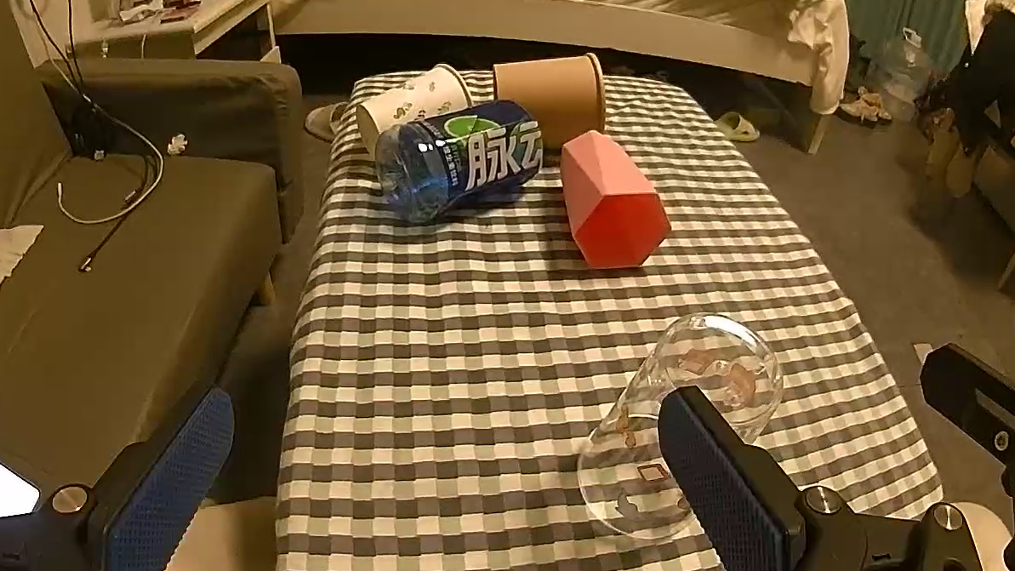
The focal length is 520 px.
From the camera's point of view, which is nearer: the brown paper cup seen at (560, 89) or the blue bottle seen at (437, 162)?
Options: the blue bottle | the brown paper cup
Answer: the blue bottle
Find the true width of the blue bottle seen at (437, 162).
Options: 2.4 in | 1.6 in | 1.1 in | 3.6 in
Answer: 2.4 in
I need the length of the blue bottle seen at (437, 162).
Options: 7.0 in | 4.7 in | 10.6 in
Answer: 4.7 in
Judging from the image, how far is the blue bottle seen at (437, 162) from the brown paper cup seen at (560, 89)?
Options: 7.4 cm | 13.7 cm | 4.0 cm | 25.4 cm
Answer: 13.7 cm
